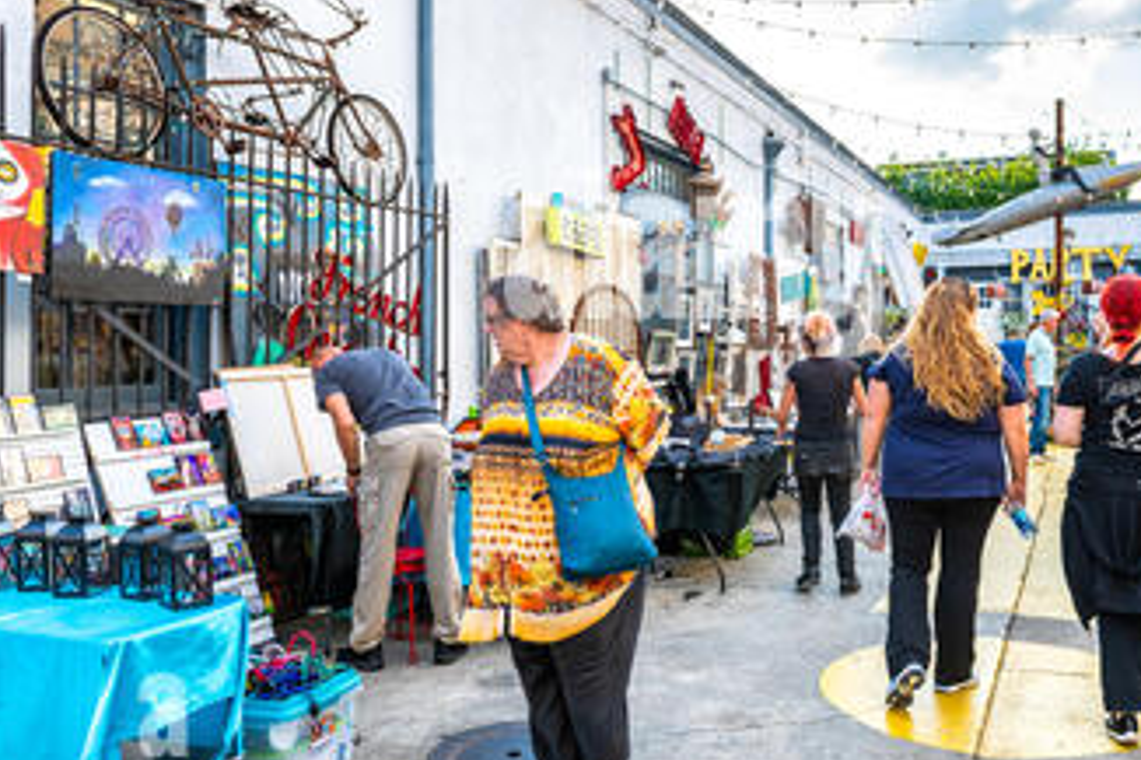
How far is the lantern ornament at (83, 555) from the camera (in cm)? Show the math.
Edge pixels: (79, 514), (79, 596)
Actual size ≈ 26.2 cm
Size in the image = 596 − 514 = 82 px
Focal length ≈ 1040 px
Distance = focal length × actual size ÷ size in the image = 1040 × 26.2 ÷ 82 = 332.3 cm
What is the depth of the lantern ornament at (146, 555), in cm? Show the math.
Edge pixels: (148, 511), (138, 600)
Actual size ≈ 27.4 cm
Size in the image = √((148 − 138)² + (600 − 511)²) = 90 px
Distance = focal length × actual size ÷ size in the image = 1040 × 27.4 ÷ 90 = 316.6 cm
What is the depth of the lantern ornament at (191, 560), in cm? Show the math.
Edge pixels: (185, 521), (190, 609)
Actual size ≈ 26.4 cm
Size in the image = √((190 − 185)² + (609 − 521)²) = 88 px
Distance = focal length × actual size ÷ size in the image = 1040 × 26.4 ÷ 88 = 312.0 cm
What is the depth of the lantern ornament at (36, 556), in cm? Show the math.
Edge pixels: (38, 512), (29, 591)
Actual size ≈ 25.9 cm
Size in the image = √((38 − 29)² + (591 − 512)²) = 80 px
Distance = focal length × actual size ÷ size in the image = 1040 × 25.9 ÷ 80 = 336.7 cm
